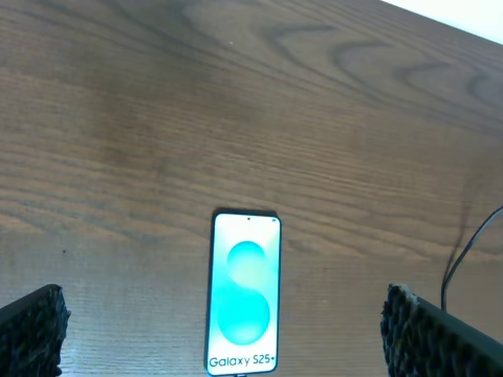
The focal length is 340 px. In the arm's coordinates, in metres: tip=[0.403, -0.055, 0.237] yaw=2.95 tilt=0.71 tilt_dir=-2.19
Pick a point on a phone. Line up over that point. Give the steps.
Phone: at (245, 240)
Going straight down, the gripper lands at: (141, 267)
Error right in the image ≈ 0.101 m
Error up in the image ≈ 0.028 m
Image right, in the arm's axes = (cos(yaw), sin(yaw)) = (cos(2.95), sin(2.95)) = (-0.982, 0.190)
Image up, in the arm's axes = (-sin(yaw), cos(yaw)) = (-0.190, -0.982)
Move = error right × image right + error up × image up = 0.101 × (-0.982, 0.190) + 0.028 × (-0.190, -0.982) = (-0.105, -0.008) m
Goal = tip + move = (0.403, -0.055) + (-0.105, -0.008) = (0.298, -0.063) m
Length of the move = √((-0.105)² + (-0.008)²) = 0.105 m
Lined up before the move (within 0.02 m)? 0.105 ≥ 0.02, so no
